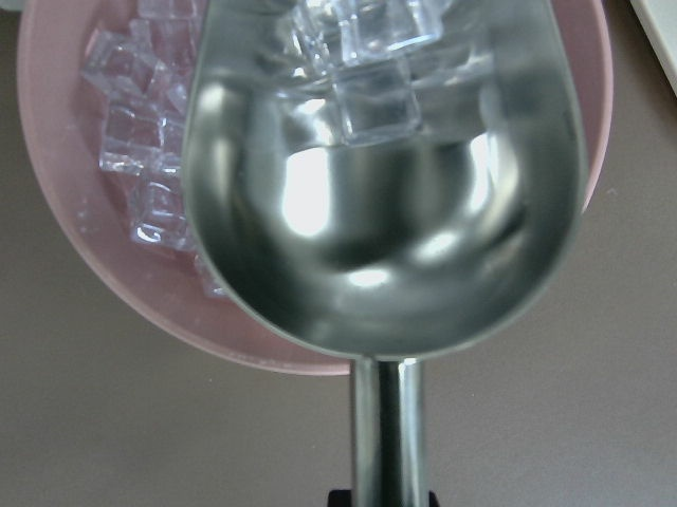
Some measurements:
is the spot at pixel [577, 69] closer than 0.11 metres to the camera No
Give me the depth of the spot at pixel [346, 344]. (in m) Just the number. 0.114
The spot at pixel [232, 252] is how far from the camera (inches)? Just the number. 4.8
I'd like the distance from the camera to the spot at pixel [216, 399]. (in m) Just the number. 0.254
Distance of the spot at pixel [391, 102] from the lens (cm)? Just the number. 14.0
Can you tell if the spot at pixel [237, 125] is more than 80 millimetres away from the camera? Yes
